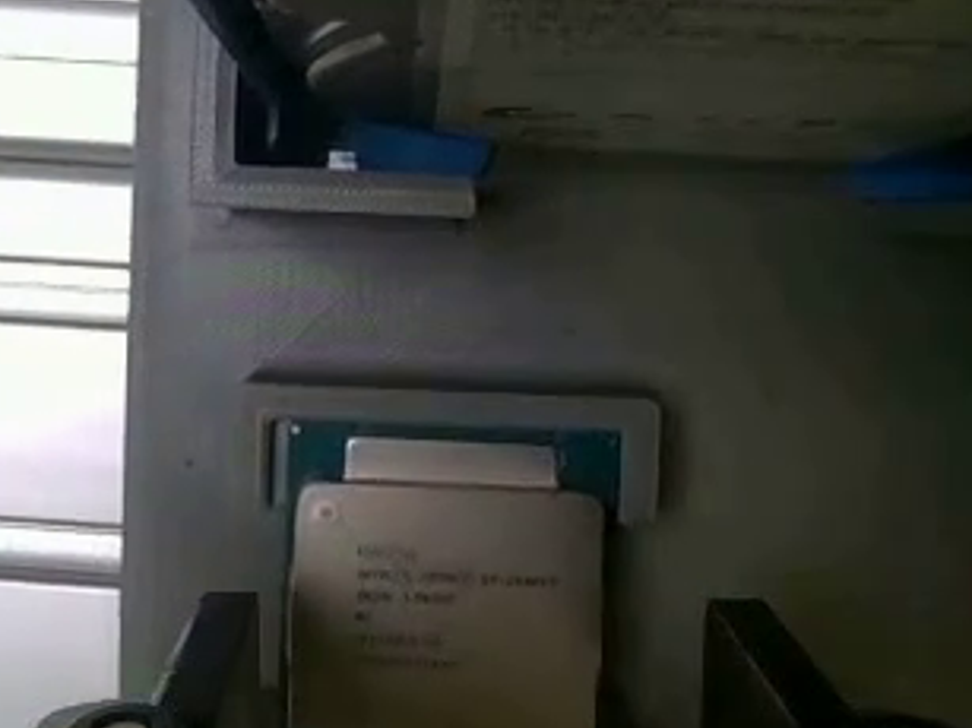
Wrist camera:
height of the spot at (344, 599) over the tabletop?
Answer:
1.6 cm
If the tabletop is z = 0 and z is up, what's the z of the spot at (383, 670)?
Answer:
1.6 cm
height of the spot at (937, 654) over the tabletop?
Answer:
0.0 cm
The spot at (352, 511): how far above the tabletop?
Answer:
1.6 cm
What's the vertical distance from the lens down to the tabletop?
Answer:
18.2 cm
